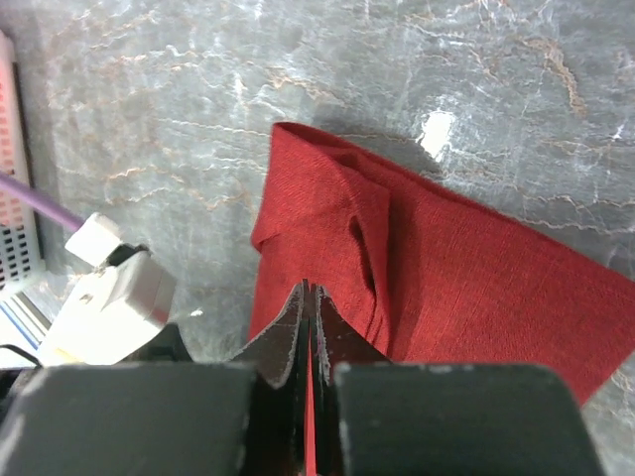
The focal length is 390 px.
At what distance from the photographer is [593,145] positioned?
133mm

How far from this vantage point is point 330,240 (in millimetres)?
181

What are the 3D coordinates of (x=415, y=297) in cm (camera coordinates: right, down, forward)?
(4.4, 2.6, 17.3)

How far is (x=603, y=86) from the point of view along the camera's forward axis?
12.8 centimetres

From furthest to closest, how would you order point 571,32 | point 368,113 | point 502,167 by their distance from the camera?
point 368,113 → point 502,167 → point 571,32

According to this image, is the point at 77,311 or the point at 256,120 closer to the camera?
the point at 77,311

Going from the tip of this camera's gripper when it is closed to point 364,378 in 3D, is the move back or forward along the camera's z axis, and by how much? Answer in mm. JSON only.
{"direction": "back", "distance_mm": 115}

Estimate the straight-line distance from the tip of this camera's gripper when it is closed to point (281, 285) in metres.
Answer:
0.061

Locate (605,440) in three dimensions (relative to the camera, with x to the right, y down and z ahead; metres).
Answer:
(0.117, 0.082, 0.155)

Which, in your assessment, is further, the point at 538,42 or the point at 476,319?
the point at 476,319

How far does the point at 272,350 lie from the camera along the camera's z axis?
8.5 cm

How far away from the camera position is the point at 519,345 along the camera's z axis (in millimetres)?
151

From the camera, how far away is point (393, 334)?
18.2 centimetres

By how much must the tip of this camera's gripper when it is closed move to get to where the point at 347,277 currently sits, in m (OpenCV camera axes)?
(0.017, -0.003, 0.037)

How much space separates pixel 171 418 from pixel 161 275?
171 millimetres

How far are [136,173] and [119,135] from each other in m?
0.033

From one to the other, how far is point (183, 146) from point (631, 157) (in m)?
0.238

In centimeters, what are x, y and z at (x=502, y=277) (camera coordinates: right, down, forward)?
(7.3, 1.5, 15.0)

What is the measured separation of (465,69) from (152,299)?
0.163 meters

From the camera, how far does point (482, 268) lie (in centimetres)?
15.4

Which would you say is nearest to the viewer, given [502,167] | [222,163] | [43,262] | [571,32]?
[571,32]

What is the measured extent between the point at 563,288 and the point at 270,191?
0.413ft

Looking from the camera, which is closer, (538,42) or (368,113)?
(538,42)

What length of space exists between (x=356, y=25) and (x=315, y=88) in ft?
0.113

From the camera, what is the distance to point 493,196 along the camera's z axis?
0.156 m

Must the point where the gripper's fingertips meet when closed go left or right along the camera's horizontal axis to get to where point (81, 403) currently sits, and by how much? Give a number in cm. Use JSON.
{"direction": "left", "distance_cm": 1.8}

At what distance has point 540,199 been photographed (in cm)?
14.7
